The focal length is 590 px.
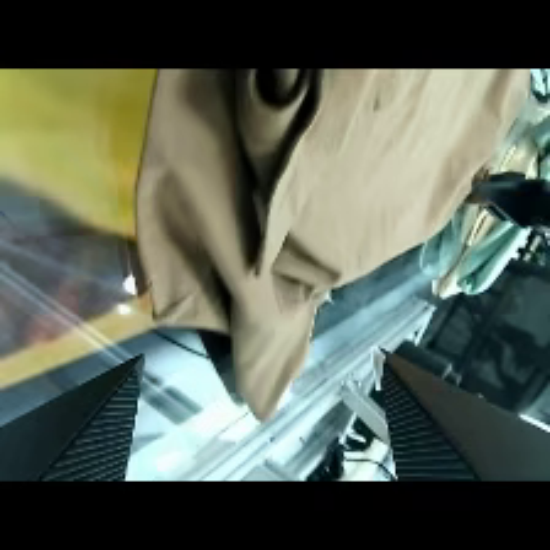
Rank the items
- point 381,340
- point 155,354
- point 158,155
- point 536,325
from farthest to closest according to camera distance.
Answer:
point 536,325, point 381,340, point 155,354, point 158,155

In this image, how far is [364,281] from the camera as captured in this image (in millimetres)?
613

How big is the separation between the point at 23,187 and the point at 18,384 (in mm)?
93

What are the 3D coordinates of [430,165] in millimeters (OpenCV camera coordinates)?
(166, -113, 560)

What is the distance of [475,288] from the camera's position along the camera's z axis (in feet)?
3.211

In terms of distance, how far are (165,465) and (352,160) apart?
9.88 inches

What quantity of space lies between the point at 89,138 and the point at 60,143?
0.042 feet

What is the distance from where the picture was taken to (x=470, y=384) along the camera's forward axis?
174.1 cm

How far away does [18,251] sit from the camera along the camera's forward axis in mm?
219

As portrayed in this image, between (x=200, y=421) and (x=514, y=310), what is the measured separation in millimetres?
1498

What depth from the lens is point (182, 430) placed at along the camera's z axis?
0.413 metres

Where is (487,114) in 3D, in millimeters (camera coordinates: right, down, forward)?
(242, -179, 619)

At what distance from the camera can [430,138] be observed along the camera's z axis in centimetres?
52.4

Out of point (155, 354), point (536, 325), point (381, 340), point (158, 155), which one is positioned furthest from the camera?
point (536, 325)

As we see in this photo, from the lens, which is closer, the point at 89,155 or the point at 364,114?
the point at 89,155

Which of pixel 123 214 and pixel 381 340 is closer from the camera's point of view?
pixel 123 214

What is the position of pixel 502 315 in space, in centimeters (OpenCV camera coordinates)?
(71.6, 9.0, 171.7)

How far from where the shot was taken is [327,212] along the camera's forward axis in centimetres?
41.2

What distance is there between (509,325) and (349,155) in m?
1.477

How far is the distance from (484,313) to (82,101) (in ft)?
5.604

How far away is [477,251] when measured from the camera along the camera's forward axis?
0.968 metres

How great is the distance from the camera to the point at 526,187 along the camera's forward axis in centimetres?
64.0
